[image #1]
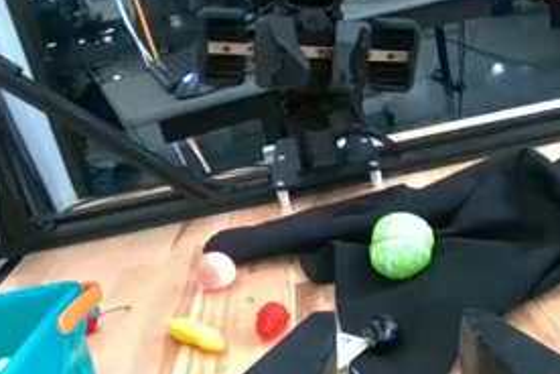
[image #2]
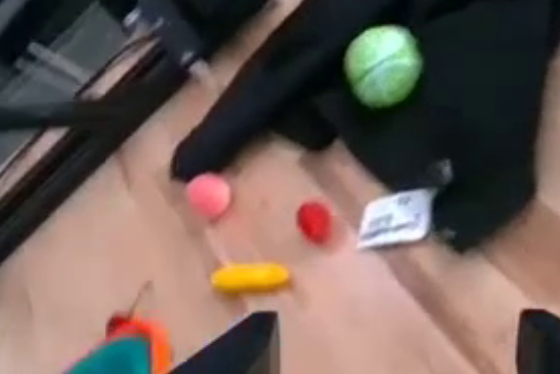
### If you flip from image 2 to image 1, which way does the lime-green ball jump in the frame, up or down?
Down

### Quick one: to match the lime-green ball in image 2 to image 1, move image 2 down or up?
Down

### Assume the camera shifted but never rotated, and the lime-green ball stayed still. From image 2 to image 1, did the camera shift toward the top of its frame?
Yes

